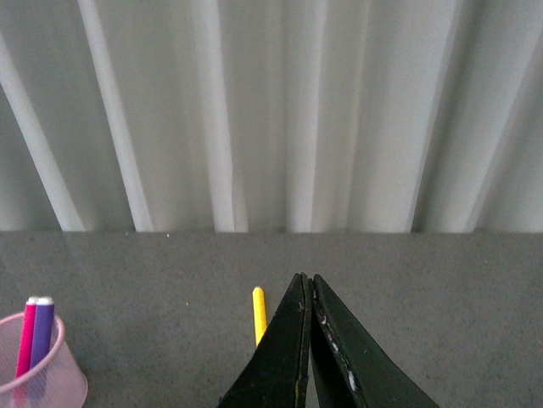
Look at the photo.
Quick sanity check: is the pink cup at (46, 387) closer than 52 centimeters to the end effector tips?

Yep.

Operator question: how far should I jog the arm left/right and up/down to center on the pink pen at (26, 337) in centimeters? Count right and up as positive.

-24.2, -19.7

What do the fingertips have to move, sideways, up/down and forward/back, to reach the yellow marker at (260, 313) in centimeters? Positive means right and up and forward.

-2.5, -27.5, +24.2

